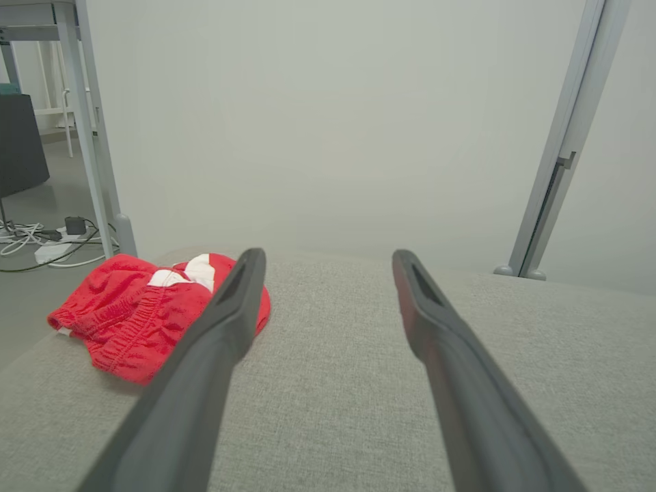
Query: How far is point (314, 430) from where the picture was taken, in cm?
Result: about 23.6 centimeters
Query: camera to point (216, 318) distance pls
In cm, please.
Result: about 7.7 centimeters
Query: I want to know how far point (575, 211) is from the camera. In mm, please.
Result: about 666 millimeters
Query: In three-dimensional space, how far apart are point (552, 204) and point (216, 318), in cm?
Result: about 77.8 centimeters
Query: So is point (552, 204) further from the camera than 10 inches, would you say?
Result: yep
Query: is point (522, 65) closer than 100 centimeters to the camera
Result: yep
